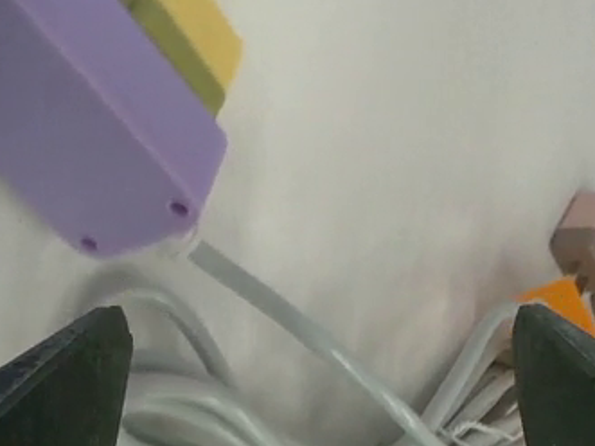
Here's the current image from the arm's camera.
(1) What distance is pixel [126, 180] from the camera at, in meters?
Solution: 0.212
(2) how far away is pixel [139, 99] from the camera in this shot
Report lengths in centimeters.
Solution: 20.4
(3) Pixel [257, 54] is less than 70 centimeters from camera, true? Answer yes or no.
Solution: Yes.
